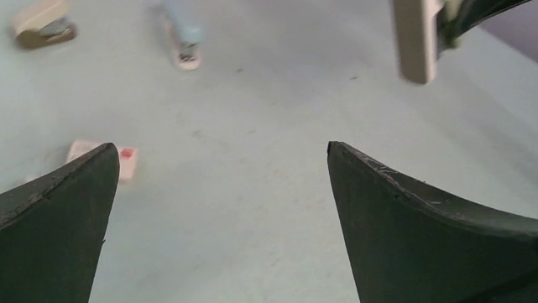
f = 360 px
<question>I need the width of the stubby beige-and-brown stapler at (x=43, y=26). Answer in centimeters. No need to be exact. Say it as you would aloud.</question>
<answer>Six centimetres.</answer>
